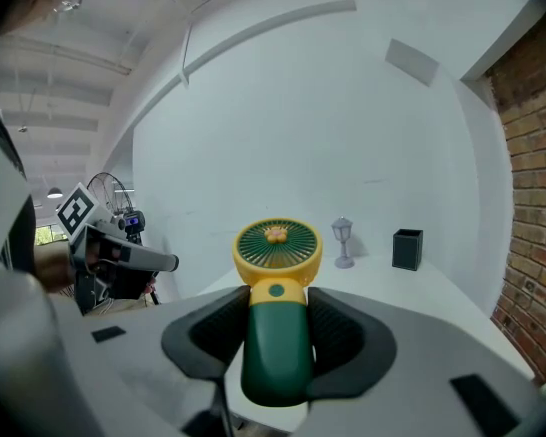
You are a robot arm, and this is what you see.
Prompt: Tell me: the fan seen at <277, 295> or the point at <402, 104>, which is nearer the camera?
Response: The fan seen at <277, 295> is closer.

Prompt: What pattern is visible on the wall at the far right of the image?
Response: The wall shows a pattern of reddish-brown bricks separated by mortar lines.

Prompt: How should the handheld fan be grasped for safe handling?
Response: Firmly by its green handle.

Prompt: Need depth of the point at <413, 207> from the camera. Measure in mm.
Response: Its depth is about 460 mm.

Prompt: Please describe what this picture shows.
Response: A gripper holds a green and yellow handheld fan above a white table, on which a small lamp-post-shaped object and a dark open box stand before a white wall.

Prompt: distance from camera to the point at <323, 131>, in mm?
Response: Estimated at 552 mm.

